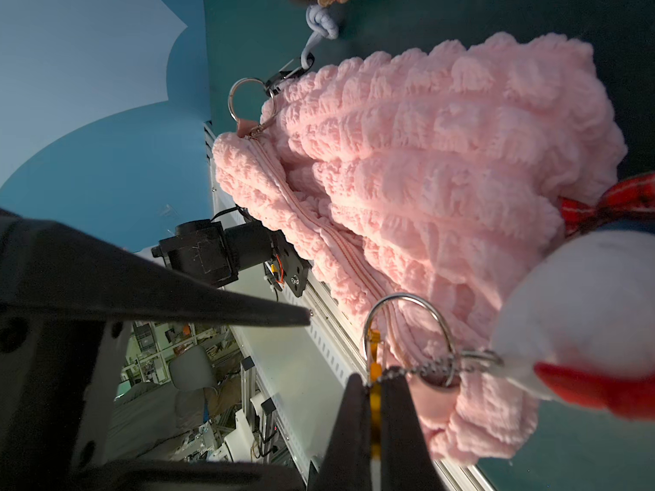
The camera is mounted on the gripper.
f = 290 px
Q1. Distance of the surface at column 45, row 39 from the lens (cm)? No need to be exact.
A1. Roughly 46cm.

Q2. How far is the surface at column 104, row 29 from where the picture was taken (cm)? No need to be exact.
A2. Its depth is about 48cm.

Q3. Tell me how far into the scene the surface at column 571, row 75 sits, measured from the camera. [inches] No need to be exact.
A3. That's 3in.

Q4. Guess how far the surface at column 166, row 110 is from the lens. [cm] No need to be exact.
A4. Looks like 60cm.

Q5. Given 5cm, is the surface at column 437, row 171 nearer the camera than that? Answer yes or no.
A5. No

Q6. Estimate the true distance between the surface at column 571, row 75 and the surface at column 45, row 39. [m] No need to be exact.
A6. Roughly 0.66m in a straight line.

